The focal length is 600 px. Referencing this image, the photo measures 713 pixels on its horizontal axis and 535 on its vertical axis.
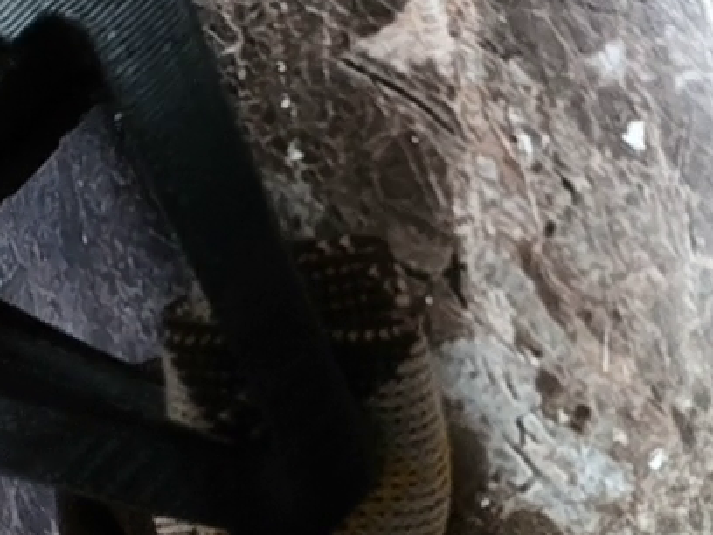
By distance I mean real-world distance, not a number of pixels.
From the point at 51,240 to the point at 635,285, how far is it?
0.375 ft

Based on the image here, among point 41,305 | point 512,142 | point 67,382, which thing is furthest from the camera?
point 41,305

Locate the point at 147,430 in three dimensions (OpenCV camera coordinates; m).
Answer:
(-0.022, 0.017, 0.060)

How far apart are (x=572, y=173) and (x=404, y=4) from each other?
1.44 inches

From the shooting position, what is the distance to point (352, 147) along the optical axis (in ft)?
0.30

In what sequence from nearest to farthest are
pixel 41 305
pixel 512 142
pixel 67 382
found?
1. pixel 67 382
2. pixel 512 142
3. pixel 41 305

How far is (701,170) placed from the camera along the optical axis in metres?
0.07

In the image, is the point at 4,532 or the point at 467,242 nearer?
the point at 467,242

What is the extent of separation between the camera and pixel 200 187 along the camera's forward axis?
55 millimetres

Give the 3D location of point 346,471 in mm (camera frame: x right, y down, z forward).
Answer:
(-1, 24, 69)

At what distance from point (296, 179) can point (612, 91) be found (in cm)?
5.1

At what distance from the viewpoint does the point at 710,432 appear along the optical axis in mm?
76

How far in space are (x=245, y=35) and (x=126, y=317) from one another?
0.193ft

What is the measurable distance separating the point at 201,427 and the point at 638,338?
6.1 cm

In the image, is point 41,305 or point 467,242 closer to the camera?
point 467,242

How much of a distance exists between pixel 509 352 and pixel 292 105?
0.05m

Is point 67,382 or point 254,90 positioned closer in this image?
point 67,382

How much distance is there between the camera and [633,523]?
3.21 inches

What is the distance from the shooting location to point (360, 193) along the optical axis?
0.306 feet

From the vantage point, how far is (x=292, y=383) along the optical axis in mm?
64

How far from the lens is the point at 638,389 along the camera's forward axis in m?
0.08

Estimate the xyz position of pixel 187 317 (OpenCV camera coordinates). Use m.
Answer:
(-0.020, 0.006, 0.068)

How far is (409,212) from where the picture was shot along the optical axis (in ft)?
0.30
